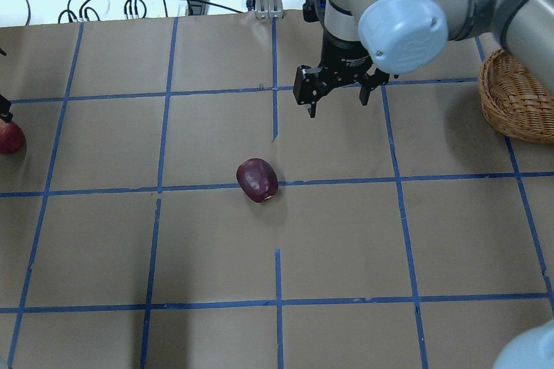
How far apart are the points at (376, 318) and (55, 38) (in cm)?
100.6
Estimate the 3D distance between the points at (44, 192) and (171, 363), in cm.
45.0
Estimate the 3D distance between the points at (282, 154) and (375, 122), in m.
0.215
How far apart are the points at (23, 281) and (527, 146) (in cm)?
103.7
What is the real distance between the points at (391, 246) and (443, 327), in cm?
16.4
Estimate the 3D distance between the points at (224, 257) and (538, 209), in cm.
61.4
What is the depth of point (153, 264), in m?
0.829
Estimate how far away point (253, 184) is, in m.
0.816
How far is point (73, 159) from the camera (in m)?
0.938
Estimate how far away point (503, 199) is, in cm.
84.0
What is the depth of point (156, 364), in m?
0.753
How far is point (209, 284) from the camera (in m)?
0.804
